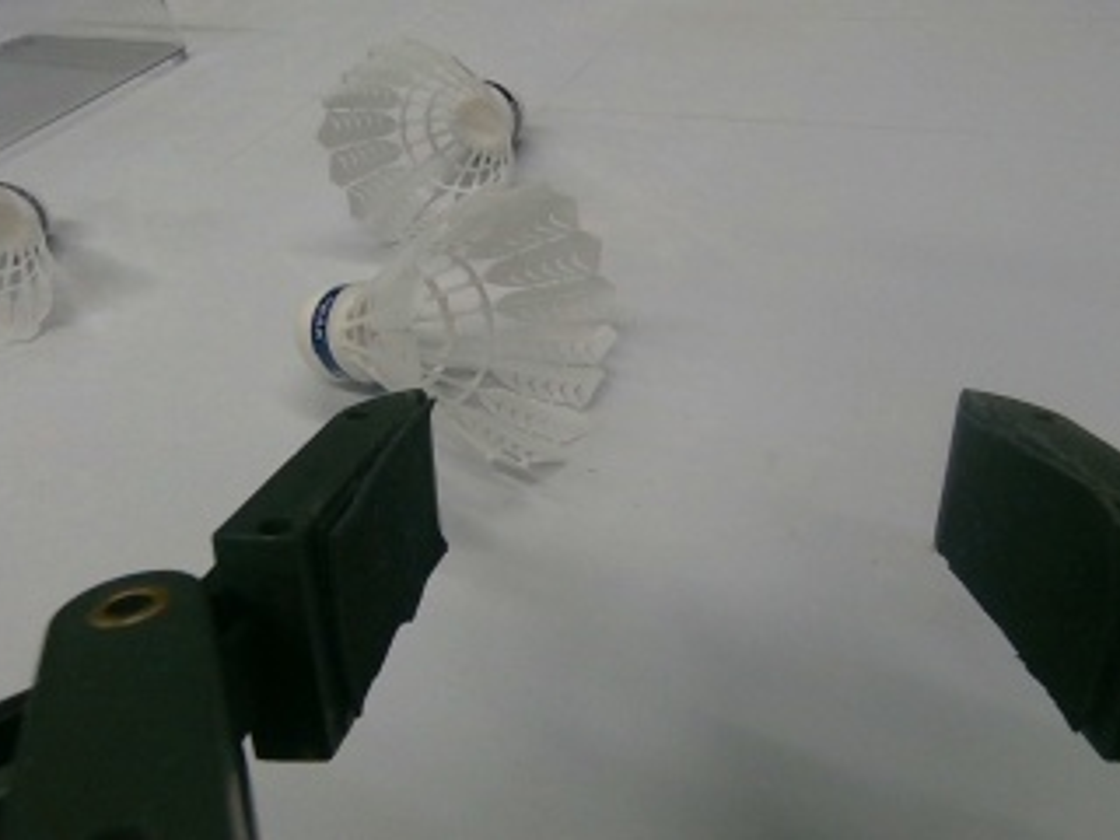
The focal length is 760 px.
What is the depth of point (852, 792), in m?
0.122
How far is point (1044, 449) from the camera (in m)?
0.081
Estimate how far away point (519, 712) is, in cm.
13.7
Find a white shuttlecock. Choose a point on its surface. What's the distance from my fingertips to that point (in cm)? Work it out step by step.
Where the fingertips would meet: at (688, 464), depth: about 11.2 cm
White shuttlecock: at (421, 131), depth: about 26.5 cm
Ahead = object depth - fingertip depth = 26.5 - 11.2 = 15.3 cm
Right of the fingertips: about -8.1 cm
Down from the fingertips: about -10.7 cm
Straight-line distance = sqrt(ahead^2 + right^2 + down^2) = sqrt(15.3^2 + (-8.1)^2 + (-10.7)^2) = 20.4 cm
